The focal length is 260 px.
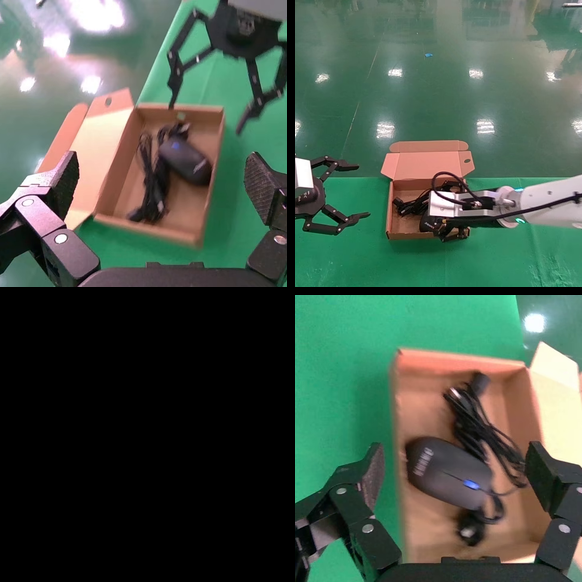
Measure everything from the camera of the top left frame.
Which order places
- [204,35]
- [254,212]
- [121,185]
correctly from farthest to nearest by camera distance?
[204,35]
[121,185]
[254,212]

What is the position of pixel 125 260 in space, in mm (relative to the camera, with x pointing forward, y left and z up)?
(438, 30, -199)

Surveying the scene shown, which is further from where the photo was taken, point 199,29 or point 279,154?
point 199,29

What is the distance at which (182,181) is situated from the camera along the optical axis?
47.0 cm

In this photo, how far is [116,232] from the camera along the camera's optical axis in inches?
18.45

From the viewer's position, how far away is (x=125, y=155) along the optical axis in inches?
20.67

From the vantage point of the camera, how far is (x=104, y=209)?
47.5cm

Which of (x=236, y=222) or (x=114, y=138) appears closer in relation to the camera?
(x=236, y=222)

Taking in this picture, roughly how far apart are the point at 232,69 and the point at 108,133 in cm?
30.9

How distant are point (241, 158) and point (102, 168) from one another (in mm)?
271

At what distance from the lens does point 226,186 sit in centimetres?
44.4

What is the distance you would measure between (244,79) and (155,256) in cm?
39.4

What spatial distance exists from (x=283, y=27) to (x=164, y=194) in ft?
1.523

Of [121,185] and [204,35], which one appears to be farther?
[204,35]

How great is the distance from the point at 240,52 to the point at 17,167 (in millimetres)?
565

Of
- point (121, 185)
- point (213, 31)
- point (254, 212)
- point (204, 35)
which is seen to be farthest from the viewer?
point (204, 35)

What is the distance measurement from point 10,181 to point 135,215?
35.7cm

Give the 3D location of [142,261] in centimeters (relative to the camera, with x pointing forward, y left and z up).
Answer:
(42.9, 0.3, -19.5)

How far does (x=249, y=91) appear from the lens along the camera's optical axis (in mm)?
526

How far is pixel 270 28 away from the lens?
29.8cm

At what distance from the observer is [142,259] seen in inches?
16.90

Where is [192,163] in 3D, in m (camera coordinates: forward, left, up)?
(0.443, -0.083, -0.035)

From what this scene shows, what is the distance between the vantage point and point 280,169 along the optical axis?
1.407 ft
